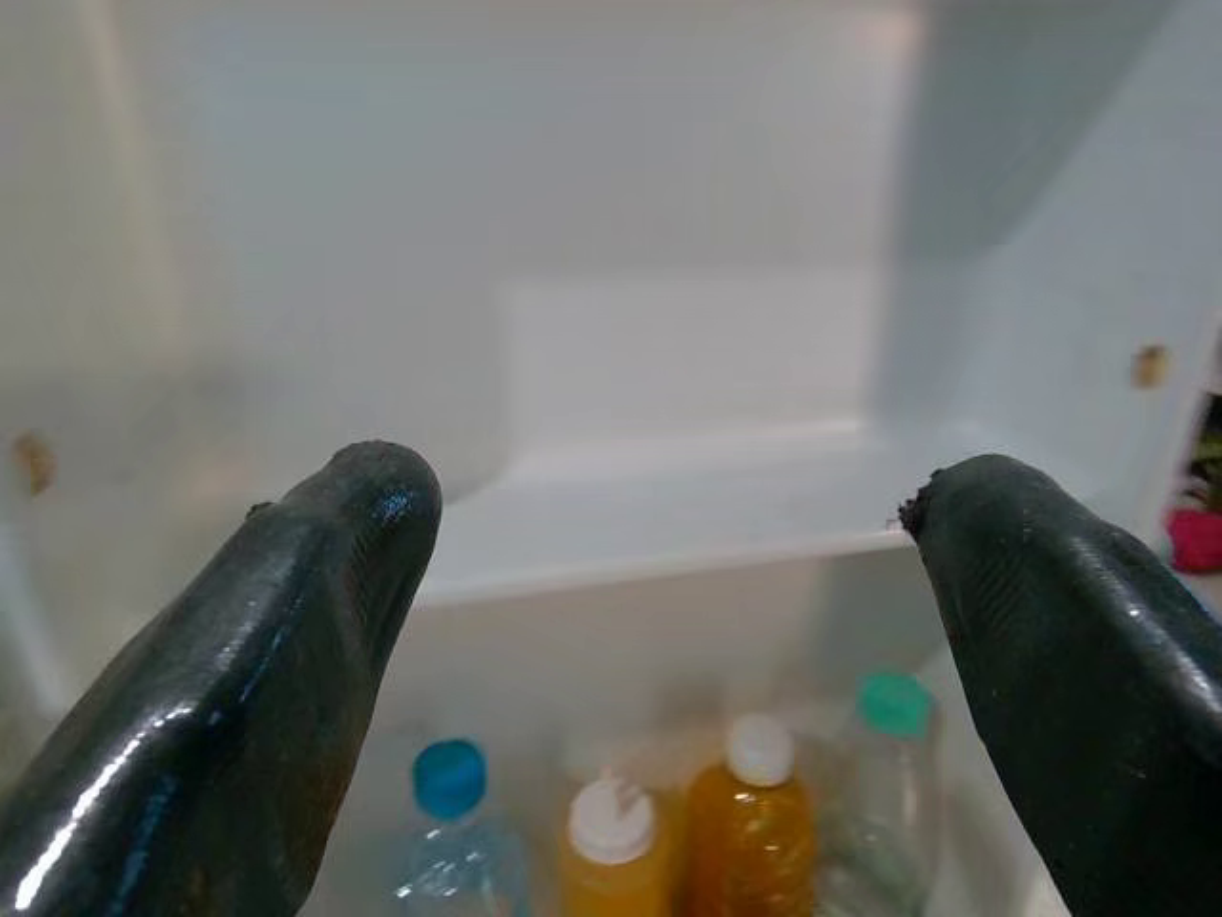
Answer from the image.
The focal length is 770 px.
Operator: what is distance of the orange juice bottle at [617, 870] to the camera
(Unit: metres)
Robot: Its depth is about 0.334 m.
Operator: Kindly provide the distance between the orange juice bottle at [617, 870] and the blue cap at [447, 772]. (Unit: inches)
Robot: Roughly 3.6 in in a straight line.
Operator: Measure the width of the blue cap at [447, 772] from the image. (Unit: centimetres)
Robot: My estimate is 2.8 cm.
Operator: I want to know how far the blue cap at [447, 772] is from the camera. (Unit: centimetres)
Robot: 30.3 cm.
